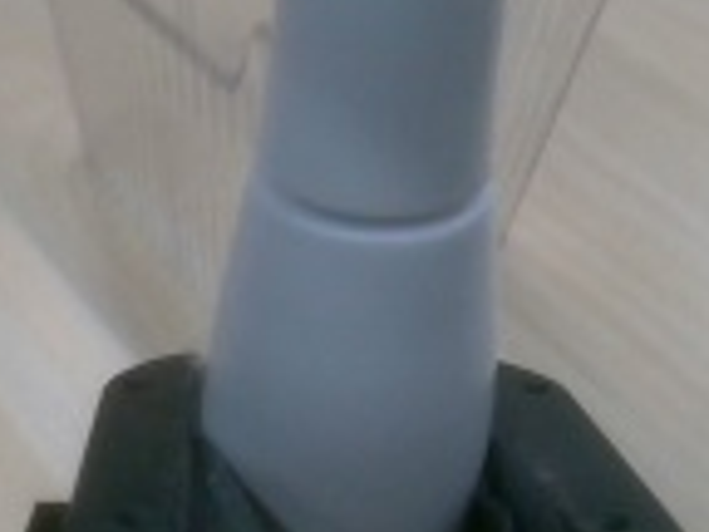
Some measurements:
What distance separates the point at (233, 490) from the toothbrush seen at (361, 347), in m? -> 0.02
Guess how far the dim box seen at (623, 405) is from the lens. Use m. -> Dim box not visible.
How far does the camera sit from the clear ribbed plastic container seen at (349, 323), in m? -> Not in the image.
